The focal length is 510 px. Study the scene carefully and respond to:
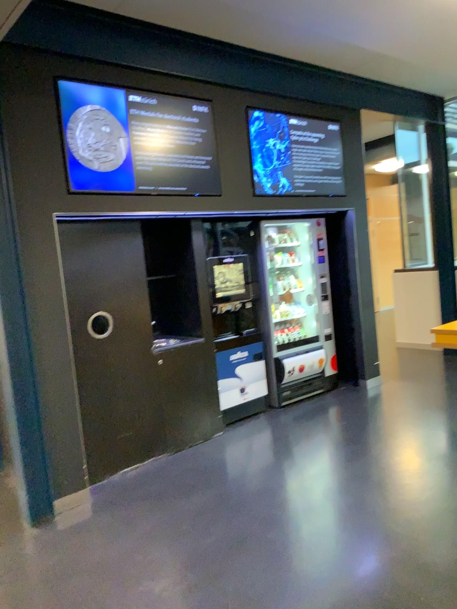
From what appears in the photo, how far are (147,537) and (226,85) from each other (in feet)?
11.0

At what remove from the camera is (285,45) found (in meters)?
4.16

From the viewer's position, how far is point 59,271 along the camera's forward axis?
3.21 m

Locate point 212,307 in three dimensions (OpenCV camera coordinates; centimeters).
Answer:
(-13, 8, 432)

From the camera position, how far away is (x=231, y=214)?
13.6 feet

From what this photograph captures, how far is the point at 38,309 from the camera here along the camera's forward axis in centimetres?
310

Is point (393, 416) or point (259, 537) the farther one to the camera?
point (393, 416)

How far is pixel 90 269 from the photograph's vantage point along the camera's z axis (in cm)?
356

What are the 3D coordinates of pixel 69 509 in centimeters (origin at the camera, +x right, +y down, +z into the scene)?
(-98, 131, 314)

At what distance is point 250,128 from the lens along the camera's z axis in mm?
4277

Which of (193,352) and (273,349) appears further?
(273,349)

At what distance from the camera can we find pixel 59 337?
318cm

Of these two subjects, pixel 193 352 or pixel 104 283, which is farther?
pixel 193 352

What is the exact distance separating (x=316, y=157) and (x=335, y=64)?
811 mm

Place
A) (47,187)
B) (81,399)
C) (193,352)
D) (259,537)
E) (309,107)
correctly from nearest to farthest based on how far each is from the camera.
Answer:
(259,537) < (47,187) < (81,399) < (193,352) < (309,107)

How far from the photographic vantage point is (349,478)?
3248 millimetres

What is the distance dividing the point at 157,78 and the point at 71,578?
322 cm

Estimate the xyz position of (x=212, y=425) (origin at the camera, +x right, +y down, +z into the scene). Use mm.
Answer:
(-132, 1085, 4285)

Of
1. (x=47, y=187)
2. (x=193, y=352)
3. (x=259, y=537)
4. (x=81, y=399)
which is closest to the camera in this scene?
(x=259, y=537)

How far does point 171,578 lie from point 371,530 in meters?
1.04

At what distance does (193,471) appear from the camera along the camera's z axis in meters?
3.62

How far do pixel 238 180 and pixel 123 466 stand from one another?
2403 mm

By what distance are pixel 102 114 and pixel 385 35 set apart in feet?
7.24
